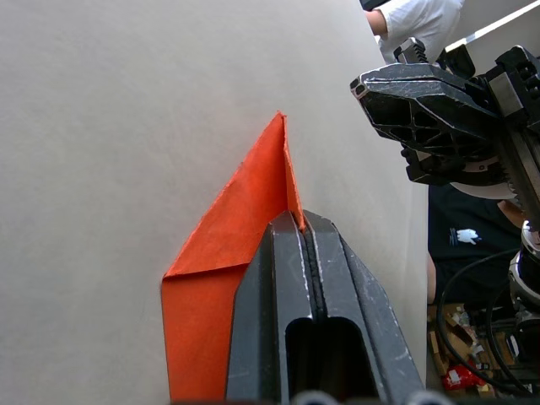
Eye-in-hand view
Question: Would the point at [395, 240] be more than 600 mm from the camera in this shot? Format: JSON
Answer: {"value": false}

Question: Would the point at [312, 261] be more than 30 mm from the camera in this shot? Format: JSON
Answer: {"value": true}

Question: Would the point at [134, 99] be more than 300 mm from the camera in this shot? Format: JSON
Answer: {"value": false}

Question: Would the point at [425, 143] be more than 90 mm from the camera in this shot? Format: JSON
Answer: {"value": true}

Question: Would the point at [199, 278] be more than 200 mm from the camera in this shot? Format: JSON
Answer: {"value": false}

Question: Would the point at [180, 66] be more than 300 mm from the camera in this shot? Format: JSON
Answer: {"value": false}

